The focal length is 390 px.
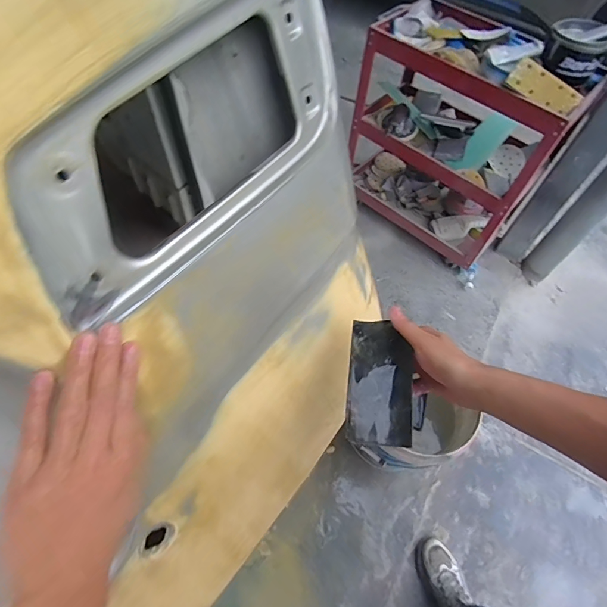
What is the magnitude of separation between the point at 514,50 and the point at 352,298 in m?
1.03

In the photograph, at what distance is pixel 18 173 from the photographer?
0.704 feet

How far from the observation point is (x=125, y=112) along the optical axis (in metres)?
0.75

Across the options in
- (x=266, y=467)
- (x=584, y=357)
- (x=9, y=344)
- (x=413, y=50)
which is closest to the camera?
(x=9, y=344)

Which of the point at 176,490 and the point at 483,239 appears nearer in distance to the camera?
the point at 176,490

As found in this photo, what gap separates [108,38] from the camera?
0.719 feet

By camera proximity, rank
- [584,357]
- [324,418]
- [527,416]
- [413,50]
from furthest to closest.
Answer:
[584,357], [413,50], [324,418], [527,416]

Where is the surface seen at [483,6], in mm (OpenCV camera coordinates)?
(1010, -1664, 2108)

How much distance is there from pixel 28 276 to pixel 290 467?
0.43m

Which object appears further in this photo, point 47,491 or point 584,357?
point 584,357

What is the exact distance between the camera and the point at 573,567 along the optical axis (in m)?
1.16

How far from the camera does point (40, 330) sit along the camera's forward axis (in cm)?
24.7

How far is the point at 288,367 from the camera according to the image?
0.48 meters

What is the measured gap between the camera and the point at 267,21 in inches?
12.81

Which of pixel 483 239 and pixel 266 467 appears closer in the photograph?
pixel 266 467

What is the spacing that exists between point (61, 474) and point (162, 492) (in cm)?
14.8

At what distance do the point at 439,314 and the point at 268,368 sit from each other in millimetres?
1235

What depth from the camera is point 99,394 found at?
0.27 m

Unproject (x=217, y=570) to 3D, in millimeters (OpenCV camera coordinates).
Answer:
(-105, 326, 491)

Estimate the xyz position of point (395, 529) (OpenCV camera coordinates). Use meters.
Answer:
(0.272, 0.663, 1.178)

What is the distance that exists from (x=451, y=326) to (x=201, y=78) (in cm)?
139.1

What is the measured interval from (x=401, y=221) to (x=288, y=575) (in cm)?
128.7

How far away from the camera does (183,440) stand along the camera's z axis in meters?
0.38
